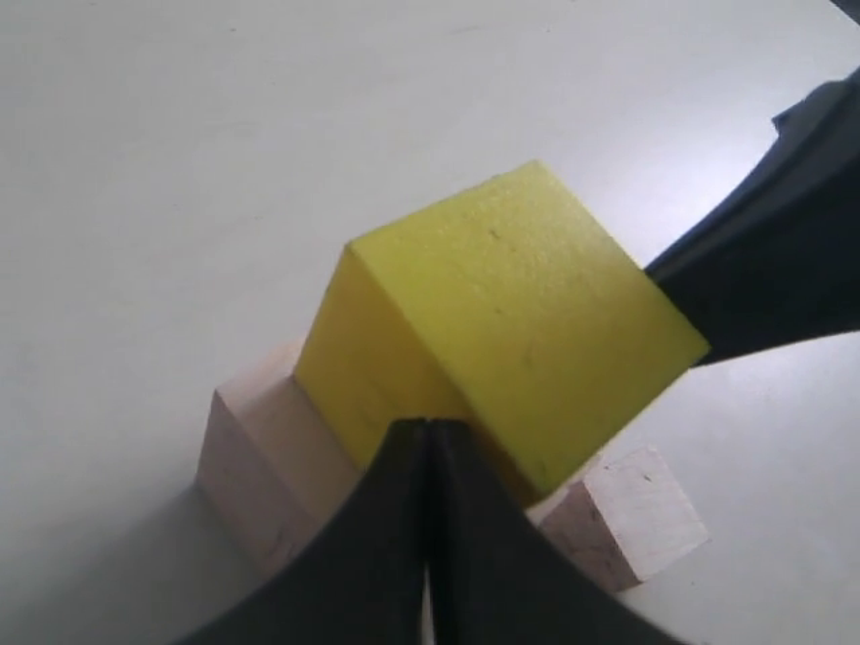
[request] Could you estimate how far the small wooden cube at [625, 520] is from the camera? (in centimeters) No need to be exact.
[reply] 23cm
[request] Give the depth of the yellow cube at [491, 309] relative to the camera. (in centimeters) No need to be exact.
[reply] 12cm
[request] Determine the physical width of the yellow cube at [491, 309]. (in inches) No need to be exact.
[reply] 2in
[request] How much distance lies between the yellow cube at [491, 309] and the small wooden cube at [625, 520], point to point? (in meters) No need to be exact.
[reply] 0.15m
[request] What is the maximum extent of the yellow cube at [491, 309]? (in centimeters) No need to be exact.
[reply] 8cm
